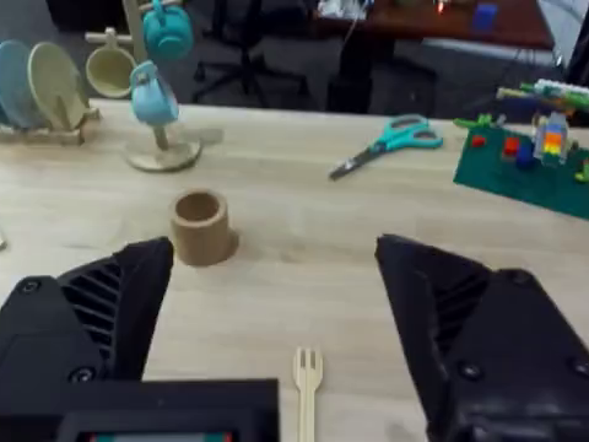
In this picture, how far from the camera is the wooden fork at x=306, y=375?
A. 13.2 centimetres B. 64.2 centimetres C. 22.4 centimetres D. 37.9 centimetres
D

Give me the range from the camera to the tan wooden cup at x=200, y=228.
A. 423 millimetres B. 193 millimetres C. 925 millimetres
A

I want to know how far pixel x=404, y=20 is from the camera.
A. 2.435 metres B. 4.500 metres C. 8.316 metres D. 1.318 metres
D

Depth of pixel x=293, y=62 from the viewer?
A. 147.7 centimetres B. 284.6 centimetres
B

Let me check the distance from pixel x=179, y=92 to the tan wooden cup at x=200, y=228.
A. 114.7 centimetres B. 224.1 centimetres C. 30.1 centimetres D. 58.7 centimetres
B

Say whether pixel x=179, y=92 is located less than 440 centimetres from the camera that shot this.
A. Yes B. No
A

